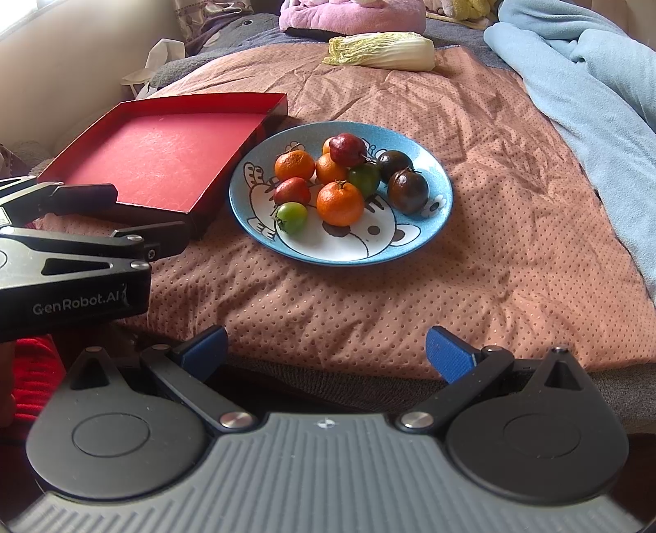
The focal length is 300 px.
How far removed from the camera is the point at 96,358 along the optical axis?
0.219 ft

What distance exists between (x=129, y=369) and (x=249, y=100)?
0.40 meters

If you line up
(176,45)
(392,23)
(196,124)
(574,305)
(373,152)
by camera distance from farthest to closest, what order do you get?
(176,45) → (392,23) → (196,124) → (373,152) → (574,305)

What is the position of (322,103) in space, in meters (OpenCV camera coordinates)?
(-0.008, -0.217, 0.399)

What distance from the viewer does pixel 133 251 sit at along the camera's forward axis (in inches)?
4.42

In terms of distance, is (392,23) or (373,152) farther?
(392,23)

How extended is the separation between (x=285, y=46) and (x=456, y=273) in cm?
61.7

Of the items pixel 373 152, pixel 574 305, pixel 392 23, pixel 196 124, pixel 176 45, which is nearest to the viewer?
pixel 574 305

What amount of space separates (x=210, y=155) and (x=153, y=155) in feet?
0.30

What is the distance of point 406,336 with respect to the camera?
0.20 metres

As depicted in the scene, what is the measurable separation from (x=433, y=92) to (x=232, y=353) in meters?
0.44

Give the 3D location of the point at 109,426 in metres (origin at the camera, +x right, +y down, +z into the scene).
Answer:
(-0.044, 0.035, 0.043)

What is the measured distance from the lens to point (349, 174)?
27.6cm

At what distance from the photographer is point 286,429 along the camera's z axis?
0.172ft

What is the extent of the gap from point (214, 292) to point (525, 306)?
245 millimetres

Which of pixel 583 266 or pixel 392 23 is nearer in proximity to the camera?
pixel 583 266

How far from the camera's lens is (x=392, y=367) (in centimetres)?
19.3

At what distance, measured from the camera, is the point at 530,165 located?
1.037ft

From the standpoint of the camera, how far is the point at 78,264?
0.08 metres

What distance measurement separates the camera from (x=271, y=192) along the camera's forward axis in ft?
0.97

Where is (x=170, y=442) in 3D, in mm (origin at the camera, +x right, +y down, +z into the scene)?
(-29, 35, 44)

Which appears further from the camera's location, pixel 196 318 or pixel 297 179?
pixel 297 179

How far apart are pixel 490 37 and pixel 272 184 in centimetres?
81.0
